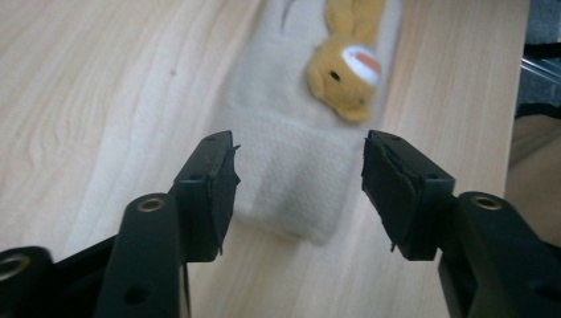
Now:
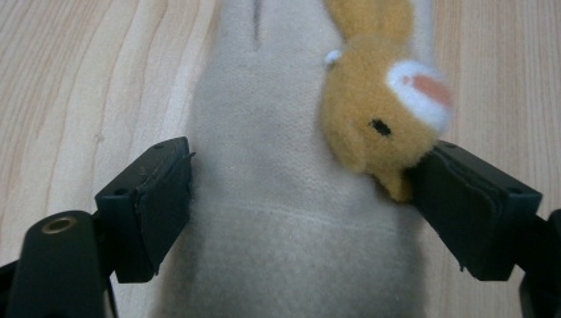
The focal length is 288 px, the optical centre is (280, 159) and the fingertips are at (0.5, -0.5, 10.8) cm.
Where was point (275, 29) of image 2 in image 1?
[294, 25]
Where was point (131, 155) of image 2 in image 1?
[193, 89]
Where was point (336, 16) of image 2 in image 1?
[328, 24]
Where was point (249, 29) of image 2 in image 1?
[279, 22]
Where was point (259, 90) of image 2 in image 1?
[278, 54]
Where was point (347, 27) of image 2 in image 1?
[333, 30]
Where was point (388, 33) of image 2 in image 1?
[357, 36]
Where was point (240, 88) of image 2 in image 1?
[268, 52]
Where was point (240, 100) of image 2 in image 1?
[266, 58]
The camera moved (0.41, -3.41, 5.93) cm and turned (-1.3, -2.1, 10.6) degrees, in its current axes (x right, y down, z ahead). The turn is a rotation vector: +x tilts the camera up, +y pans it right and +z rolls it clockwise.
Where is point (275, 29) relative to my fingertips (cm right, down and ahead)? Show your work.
In image 1: (294, 25)
Lens distortion: small
Corrected for the turn = (294, 25) rotated by (1.3, 2.1, -10.6) degrees = (279, 16)
Shift in y = 16 − 29 = -13 px
Pixels from centre = 16 − 159 = -143 px
Depth = (focal length × move down − pixels from centre × move ahead) ÷ shift = (288 × (-3.41) − (-143) × 5.93) ÷ (-13) = (-982.08 − (-847.99)) ÷ (-13) = -134.09 ÷ (-13) = 10.3 cm
Right of the camera = (x − centre x) × depth ÷ focal length = (275 − 280) × 10.3 ÷ 288 = -0.2 cm
Down from the camera = (y − centre y) × depth ÷ focal length = (29 − 159) × 10.3 ÷ 288 = -4.6 cm
Offset = (right, down, depth) − fingertips = (-0.2, -4.6, 10.3) − (0.5, -0.5, 10.8) = (-0.7, -4.1, -0.5) cm
Would the fingertips close on that exact spot? no
